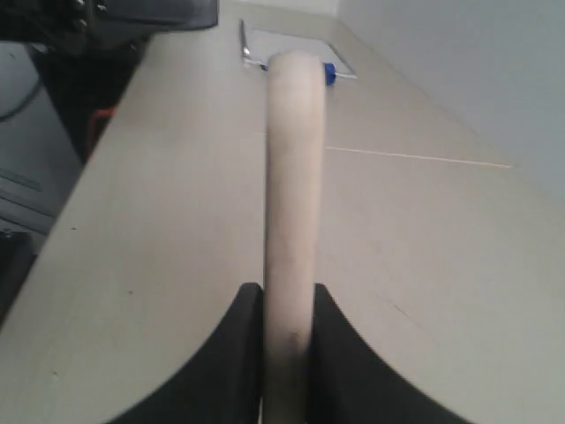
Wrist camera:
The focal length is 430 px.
Prompt: Range to the surface at x=538, y=227 in inches? Roughly is fine. Reply in plain English.
Response: Around 25 inches.

Prompt: Range to the surface at x=184, y=173 in inches? Roughly is fine. Reply in plain English.
Response: Around 23 inches.

Prompt: Range to the surface at x=500, y=187 in inches? Roughly is fine. Reply in plain English.
Response: Around 28 inches.

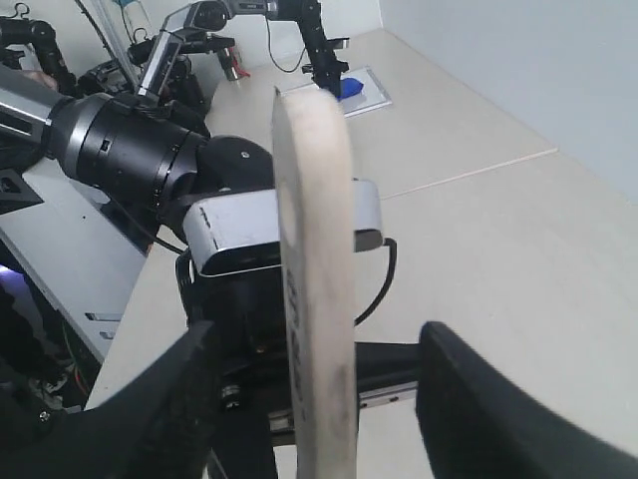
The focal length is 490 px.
Prompt: Range to the surface at x=608, y=156 in inches? Roughly is fine. Reply in plain English.
Response: Around 26 inches.

Prompt: Range to the surface at x=120, y=39 in inches? Roughly is fine. Reply in plain English.
Response: Around 63 inches.

Prompt: Range to the surface at x=503, y=209 in inches? Roughly is fine. Reply in plain English.
Response: Around 27 inches.

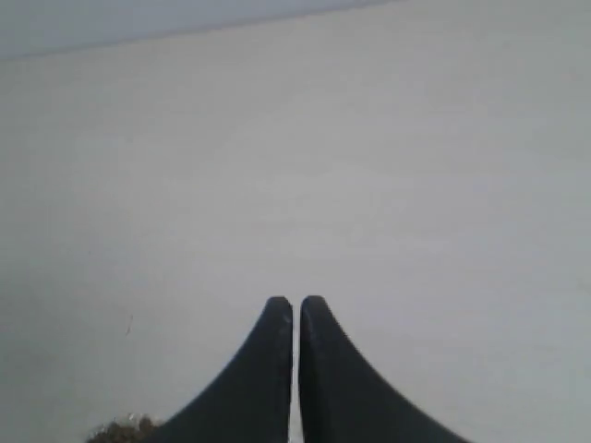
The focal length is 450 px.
Prompt: Range to the surface at x=529, y=218 in inches? Roughly is fine. Reply in plain English.
Response: Around 11 inches.

Prompt: Range to the surface at x=115, y=394 in inches? Roughly is fine. Reply in plain English.
Response: Around 13 inches.

Prompt: Range to the surface at x=268, y=269 in inches? Roughly is fine. Reply in plain English.
Response: Around 13 inches.

